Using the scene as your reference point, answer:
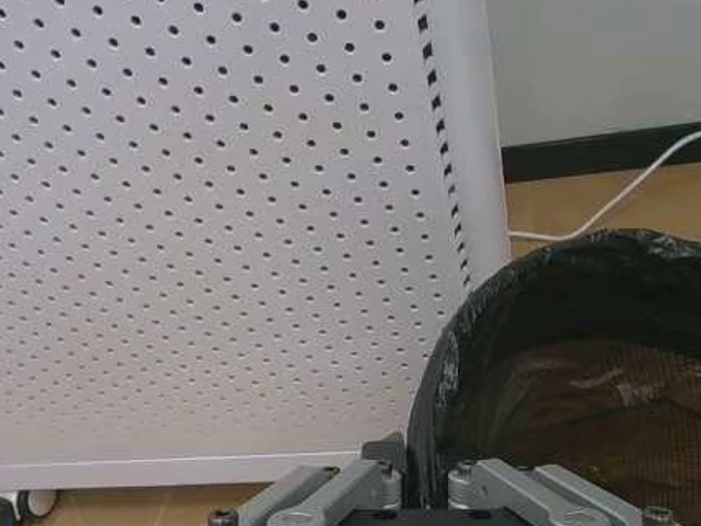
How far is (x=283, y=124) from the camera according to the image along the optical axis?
36.0 centimetres

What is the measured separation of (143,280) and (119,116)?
0.121 meters

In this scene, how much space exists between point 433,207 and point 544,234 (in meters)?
0.527

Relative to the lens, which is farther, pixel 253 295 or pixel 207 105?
pixel 253 295

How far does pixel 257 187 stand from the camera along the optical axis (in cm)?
38.8

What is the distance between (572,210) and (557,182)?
7.3 centimetres

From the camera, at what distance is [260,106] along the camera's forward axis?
355 mm

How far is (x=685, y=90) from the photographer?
0.850 meters

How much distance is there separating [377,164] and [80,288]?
0.236 metres

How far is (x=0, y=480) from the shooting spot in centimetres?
65.6

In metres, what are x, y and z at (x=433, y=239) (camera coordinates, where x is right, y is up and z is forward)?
(0.051, 0.014, 0.395)

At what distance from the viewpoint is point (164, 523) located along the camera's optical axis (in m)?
0.656

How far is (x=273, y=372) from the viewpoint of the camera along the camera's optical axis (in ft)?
1.626

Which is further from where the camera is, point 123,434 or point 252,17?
point 123,434

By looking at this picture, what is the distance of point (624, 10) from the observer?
80.1cm

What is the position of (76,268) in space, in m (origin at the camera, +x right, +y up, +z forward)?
(-0.185, -0.004, 0.450)

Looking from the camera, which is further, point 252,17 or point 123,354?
point 123,354
